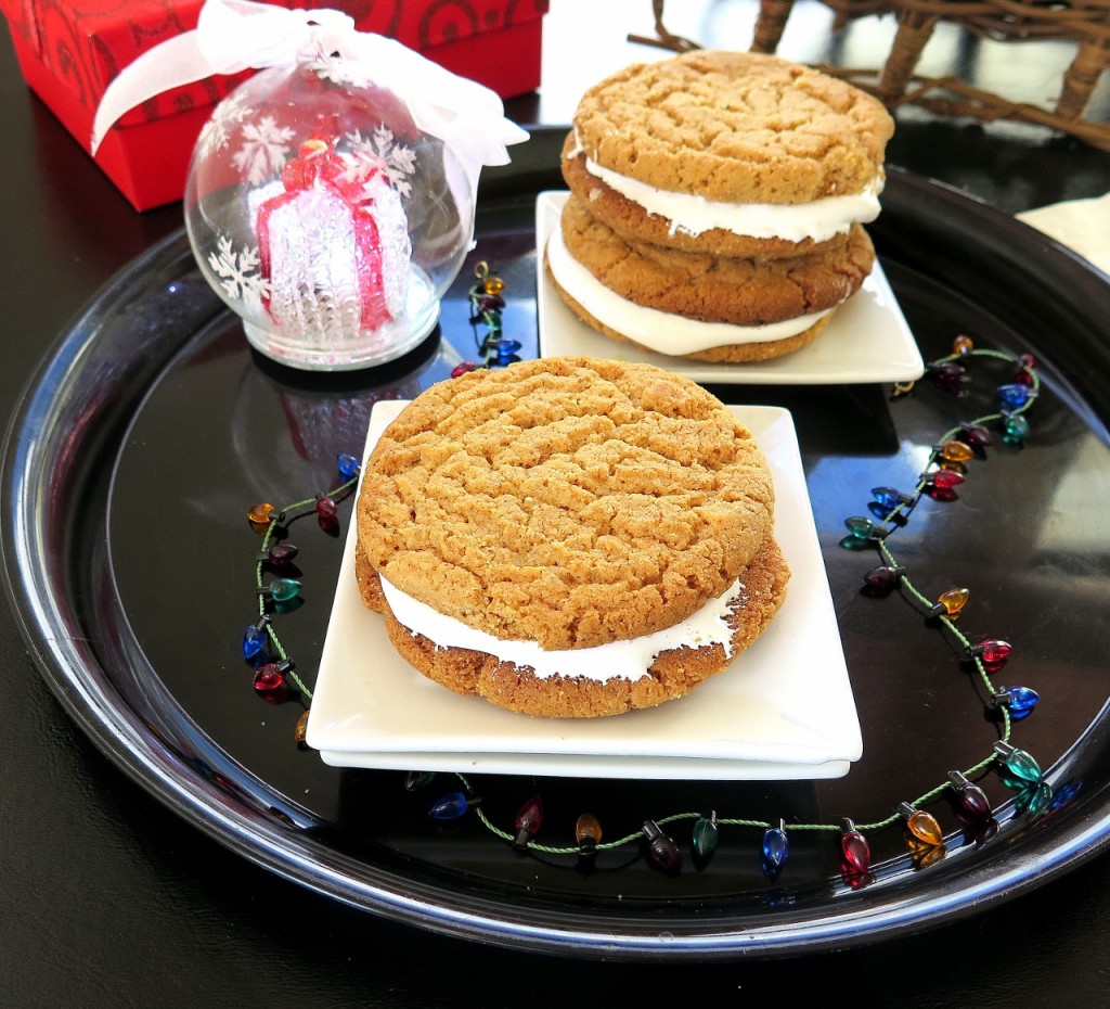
Does the christmas string light garland lie farther from the camera than the bottom cookie of sandwich @ (x=580, y=687)? Answer: Yes.
Does the peanut butter sandwich cookie @ (x=569, y=535) lie farther from the camera than the clear glass ornament ball? Answer: No.
Does the spot at pixel (x=708, y=169) lie farther from the camera than the spot at pixel (x=235, y=750)? Answer: Yes.
Does the spot at pixel (x=99, y=647) lie farther from the camera than the spot at pixel (x=590, y=320)? Answer: No.
Q: distance between the clear glass ornament ball @ (x=326, y=217) and the bottom cookie of sandwich @ (x=580, y=687)? (Unit: mm) Answer: Roughly 147 millimetres.
Can you estimate how far the peanut butter sandwich cookie @ (x=569, y=535) is from the christmas string light garland @ (x=876, y=586)? (Unit: mm) Answer: Roughly 87 millimetres.
